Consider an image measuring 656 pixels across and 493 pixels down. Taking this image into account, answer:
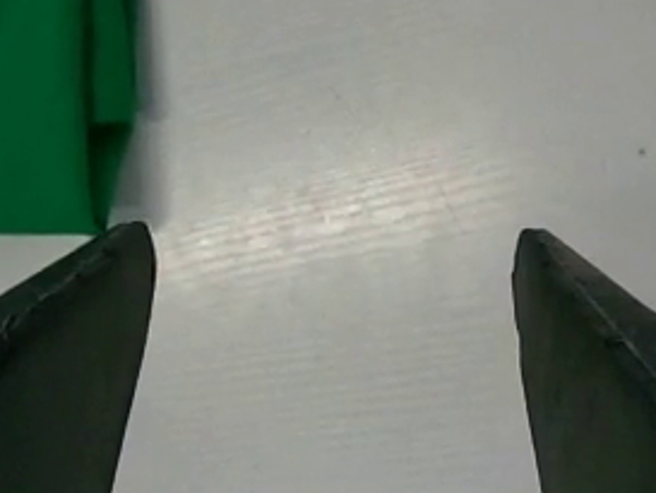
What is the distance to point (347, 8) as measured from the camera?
14.30 inches

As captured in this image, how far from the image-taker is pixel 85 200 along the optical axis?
38.0 centimetres

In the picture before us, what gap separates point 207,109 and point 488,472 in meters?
0.179

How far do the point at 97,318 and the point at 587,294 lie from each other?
0.199ft

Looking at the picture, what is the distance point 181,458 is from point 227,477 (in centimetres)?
2.1

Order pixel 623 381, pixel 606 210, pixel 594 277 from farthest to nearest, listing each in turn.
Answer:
pixel 606 210 → pixel 594 277 → pixel 623 381

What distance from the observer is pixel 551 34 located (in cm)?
33.7

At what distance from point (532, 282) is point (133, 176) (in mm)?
293

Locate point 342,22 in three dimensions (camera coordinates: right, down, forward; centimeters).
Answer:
(0.6, -8.8, 36.4)

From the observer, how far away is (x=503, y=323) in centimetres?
35.1

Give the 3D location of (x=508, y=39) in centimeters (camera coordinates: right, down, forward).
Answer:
(6.7, -7.7, 34.2)

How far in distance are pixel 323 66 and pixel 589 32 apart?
104 millimetres

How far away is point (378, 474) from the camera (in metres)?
0.375

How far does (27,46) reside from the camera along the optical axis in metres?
0.395

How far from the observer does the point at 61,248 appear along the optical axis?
0.415 m

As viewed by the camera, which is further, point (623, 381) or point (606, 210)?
point (606, 210)

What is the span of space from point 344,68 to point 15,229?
0.152 meters

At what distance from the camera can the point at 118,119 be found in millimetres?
386

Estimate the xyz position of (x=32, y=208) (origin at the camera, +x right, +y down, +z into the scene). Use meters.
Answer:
(-0.120, -0.016, 0.391)

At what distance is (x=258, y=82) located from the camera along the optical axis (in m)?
0.379

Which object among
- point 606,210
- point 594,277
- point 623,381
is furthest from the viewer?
point 606,210

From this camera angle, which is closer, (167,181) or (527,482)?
(527,482)

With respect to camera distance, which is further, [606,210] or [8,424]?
[606,210]
